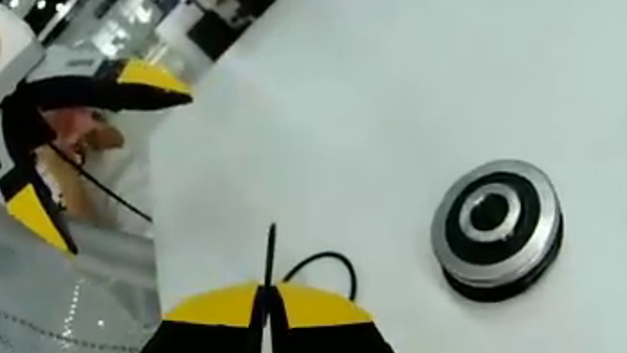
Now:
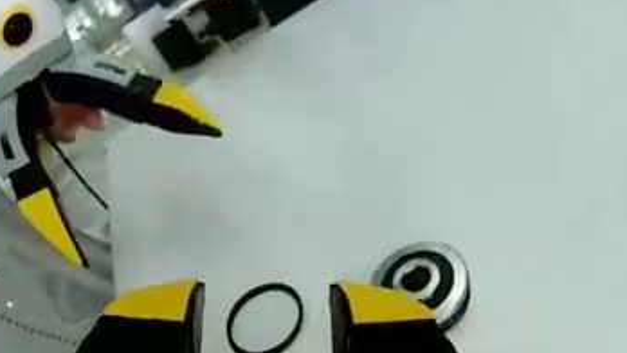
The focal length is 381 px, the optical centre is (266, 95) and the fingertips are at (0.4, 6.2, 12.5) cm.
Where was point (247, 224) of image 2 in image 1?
[289, 193]
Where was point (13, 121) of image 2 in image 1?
[0, 135]
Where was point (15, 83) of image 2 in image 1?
out of view
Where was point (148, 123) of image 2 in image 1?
[126, 108]
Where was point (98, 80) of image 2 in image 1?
[70, 77]
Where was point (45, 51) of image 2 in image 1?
[17, 62]
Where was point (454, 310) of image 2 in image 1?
[545, 248]
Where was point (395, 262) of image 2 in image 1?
[460, 193]
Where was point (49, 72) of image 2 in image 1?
[27, 83]
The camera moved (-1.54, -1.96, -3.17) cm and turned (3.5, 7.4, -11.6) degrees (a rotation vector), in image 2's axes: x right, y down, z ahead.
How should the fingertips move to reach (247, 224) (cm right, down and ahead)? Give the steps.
In image 1: (289, 193)
Lens distortion: small
With the camera's turn undone = (289, 193) rotated by (-3.5, -7.4, 11.6) degrees = (217, 216)
Parallax in x = 217 - 247 = -30 px
Pixels from centre = 217 - 266 = -49 px
Depth = (focal length × move right - pixels from centre × move ahead) / parallax = (381 × (-1.54) - (-49) × (-3.17)) / (-30) = (-586.74 - 155.33) / (-30) = -742.07 / (-30) = 24.7 cm
Right of the camera ≈ -1.3 cm
Down from the camera ≈ 8.7 cm
From the fingertips = (right, down, depth) - fingertips = (-1.3, 8.7, 24.7) - (0.4, 6.2, 12.5) = (-1.7, 2.5, 12.2) cm
Would the fingertips close on that exact spot? no
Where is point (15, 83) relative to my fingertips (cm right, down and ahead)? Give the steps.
In image 1: out of view, so can't triangulate
Estimated depth ≈ 21.1 cm
Right of the camera ≈ -16.5 cm
Down from the camera ≈ -0.8 cm
From the fingertips = (right, down, depth) - fingertips = (-16.5, -0.8, 21.1) - (0.4, 6.2, 12.5) = (-16.9, -7.0, 8.6) cm
Would the fingertips close on that exact spot? no
